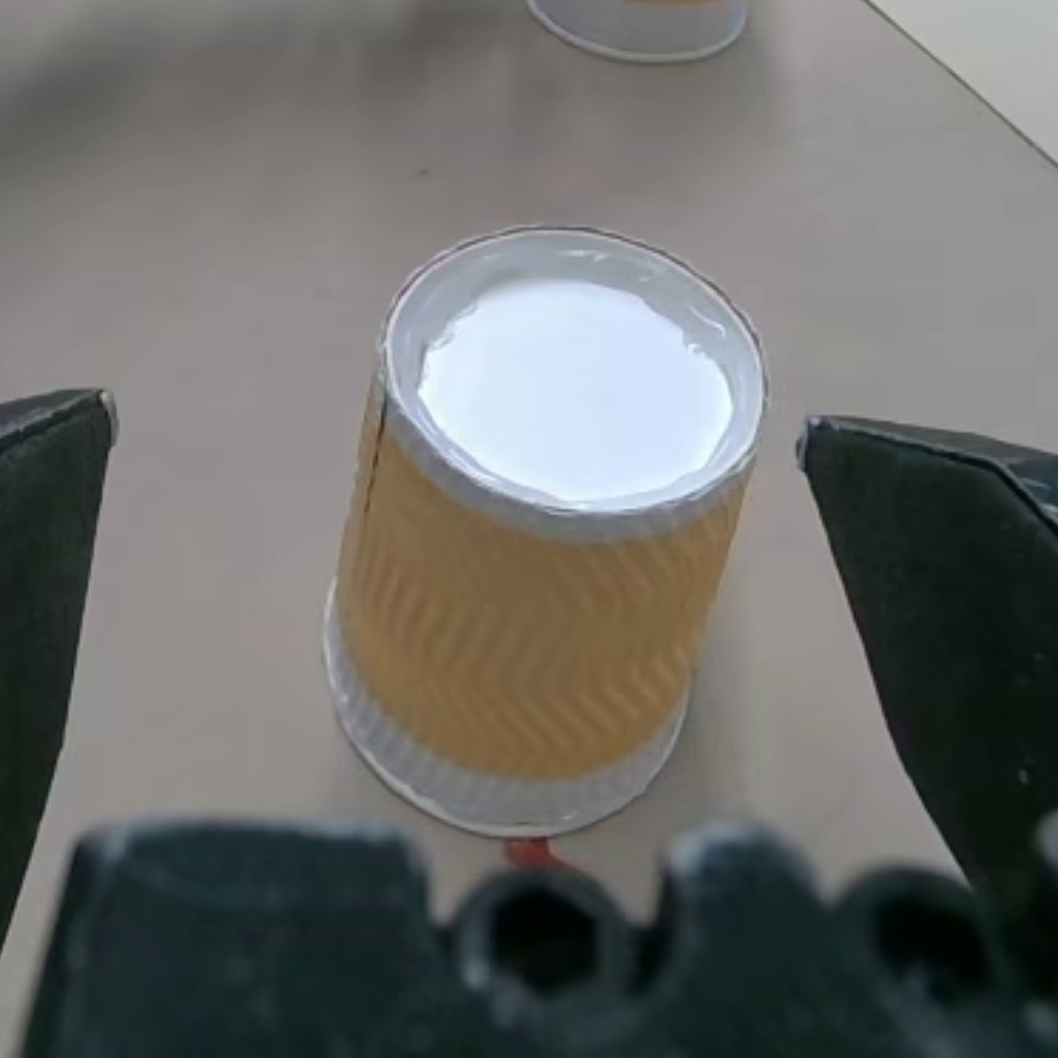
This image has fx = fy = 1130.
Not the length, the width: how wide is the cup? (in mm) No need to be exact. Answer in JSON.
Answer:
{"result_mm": 58}
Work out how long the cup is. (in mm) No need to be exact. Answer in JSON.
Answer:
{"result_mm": 104}
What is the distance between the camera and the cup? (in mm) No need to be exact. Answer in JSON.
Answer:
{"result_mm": 149}
